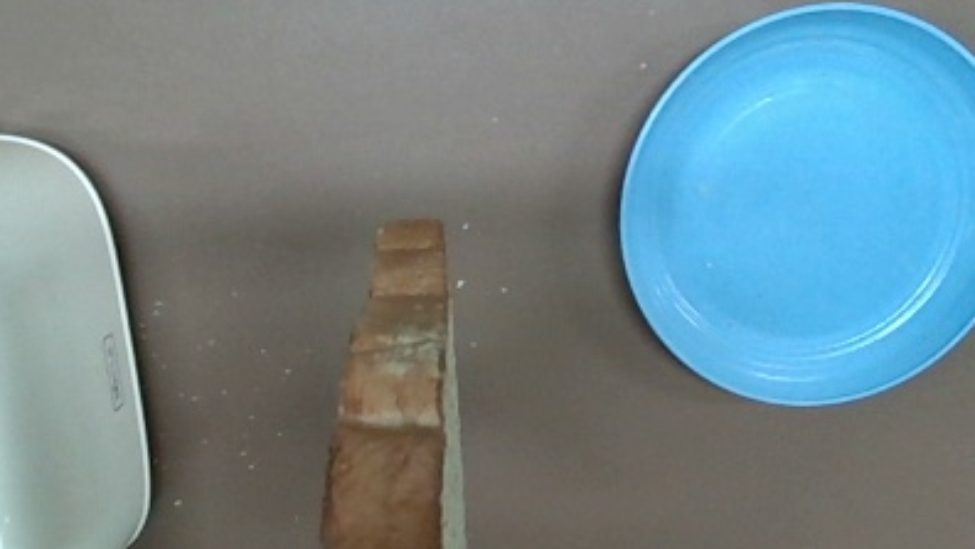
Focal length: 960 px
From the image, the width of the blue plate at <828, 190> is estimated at twenty centimetres.
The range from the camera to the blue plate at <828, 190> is forty-eight centimetres.
